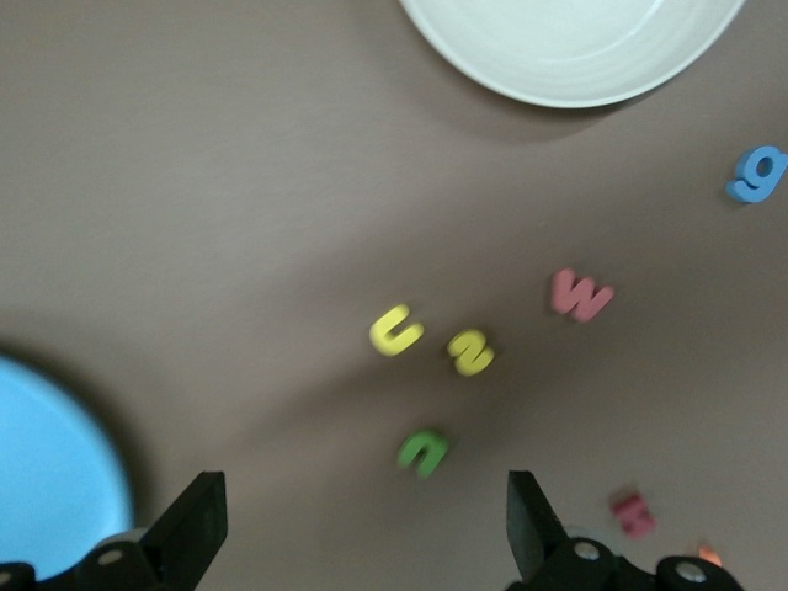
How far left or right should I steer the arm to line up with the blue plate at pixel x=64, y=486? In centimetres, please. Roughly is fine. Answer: Left 18 cm.
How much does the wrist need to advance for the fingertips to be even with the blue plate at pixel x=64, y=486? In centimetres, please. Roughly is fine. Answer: 10 cm.
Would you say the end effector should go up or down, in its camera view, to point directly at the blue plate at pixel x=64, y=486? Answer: Down.
